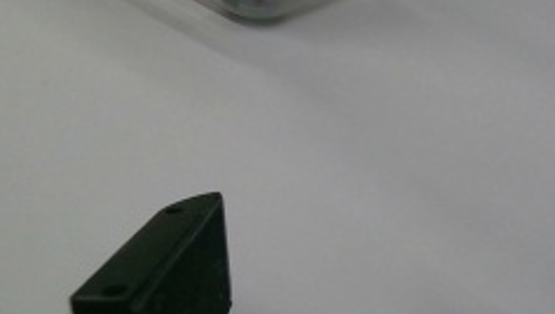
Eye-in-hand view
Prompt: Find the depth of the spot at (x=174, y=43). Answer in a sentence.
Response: It's about 26.9cm away.

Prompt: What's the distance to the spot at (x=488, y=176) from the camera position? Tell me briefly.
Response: 20.6cm, roughly.

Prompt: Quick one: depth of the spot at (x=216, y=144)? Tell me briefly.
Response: 21.0cm or so.

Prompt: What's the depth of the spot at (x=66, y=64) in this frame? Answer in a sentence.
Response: I'd estimate 24.7cm.

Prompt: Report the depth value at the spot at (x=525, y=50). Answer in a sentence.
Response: The spot at (x=525, y=50) sits about 30.3cm away.

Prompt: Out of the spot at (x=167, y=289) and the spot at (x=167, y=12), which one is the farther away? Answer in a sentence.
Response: The spot at (x=167, y=12) is the more distant one.

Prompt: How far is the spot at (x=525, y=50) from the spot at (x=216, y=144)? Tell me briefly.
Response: Approximately 21.1cm.

